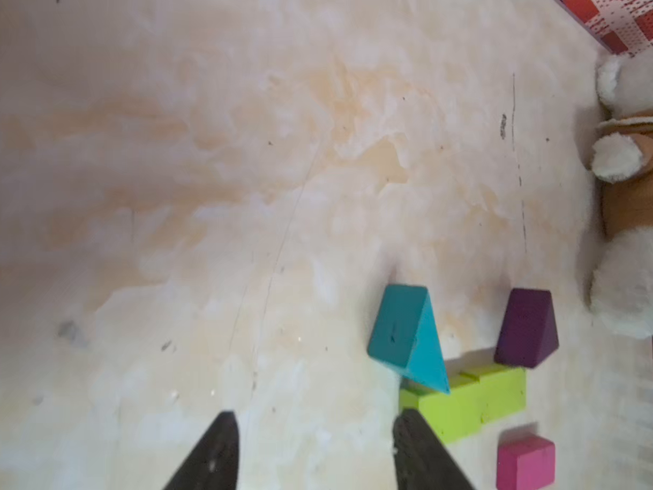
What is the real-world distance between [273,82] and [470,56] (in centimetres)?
17.9

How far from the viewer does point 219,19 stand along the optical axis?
6.17 inches

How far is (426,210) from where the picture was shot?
23.9cm

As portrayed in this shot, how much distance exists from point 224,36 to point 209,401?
0.15 m

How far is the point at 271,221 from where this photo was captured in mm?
171

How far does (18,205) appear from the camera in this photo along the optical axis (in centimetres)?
11.6

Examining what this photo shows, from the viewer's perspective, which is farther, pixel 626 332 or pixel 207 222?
pixel 626 332

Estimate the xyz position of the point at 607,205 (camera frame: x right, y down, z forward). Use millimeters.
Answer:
(309, -42, 405)

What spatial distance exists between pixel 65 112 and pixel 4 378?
84 millimetres

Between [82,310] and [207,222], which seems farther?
[207,222]

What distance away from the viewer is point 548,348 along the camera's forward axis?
0.889ft

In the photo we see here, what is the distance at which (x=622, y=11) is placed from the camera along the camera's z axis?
45.4cm

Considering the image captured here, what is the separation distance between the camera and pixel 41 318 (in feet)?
0.39

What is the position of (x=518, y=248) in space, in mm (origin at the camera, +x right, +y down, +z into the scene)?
(160, 2, 308)

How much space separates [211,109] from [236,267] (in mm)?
66

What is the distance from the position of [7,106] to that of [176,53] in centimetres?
6.2

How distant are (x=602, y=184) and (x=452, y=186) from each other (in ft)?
0.93

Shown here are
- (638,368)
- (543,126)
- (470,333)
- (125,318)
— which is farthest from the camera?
(638,368)

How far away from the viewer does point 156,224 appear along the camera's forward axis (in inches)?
5.54

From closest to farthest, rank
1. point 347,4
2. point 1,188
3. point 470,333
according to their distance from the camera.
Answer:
point 1,188 < point 347,4 < point 470,333

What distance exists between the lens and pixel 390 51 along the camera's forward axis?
222 millimetres

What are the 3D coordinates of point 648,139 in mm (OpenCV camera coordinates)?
(323, -100, 368)

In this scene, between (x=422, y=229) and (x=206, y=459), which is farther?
(x=422, y=229)
